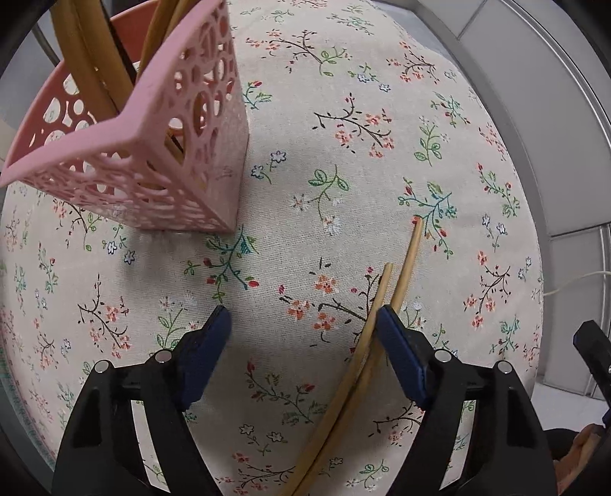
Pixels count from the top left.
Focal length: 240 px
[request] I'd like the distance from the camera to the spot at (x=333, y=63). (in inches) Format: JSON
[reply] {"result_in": 5.6}
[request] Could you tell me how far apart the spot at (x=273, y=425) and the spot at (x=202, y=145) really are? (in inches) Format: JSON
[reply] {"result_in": 5.8}
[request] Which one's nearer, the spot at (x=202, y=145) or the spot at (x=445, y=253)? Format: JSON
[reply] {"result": "spot at (x=202, y=145)"}
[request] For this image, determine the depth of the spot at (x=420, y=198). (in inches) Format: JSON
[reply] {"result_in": 5.3}
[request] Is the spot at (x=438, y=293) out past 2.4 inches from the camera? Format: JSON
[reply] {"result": true}
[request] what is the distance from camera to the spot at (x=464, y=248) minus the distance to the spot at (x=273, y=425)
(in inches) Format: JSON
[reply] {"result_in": 0.9}
